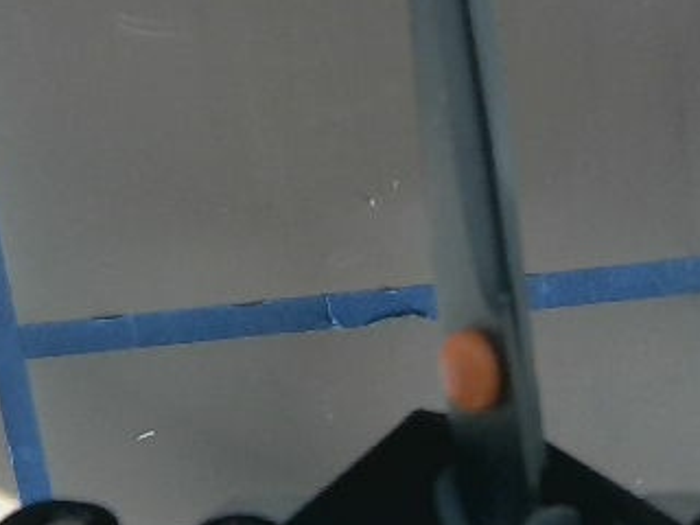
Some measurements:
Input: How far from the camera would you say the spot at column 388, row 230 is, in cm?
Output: 27.0 centimetres
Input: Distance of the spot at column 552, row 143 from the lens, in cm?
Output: 26.0 centimetres
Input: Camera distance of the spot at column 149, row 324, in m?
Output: 0.282 metres
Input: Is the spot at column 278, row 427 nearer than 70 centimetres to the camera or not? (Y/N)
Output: Y
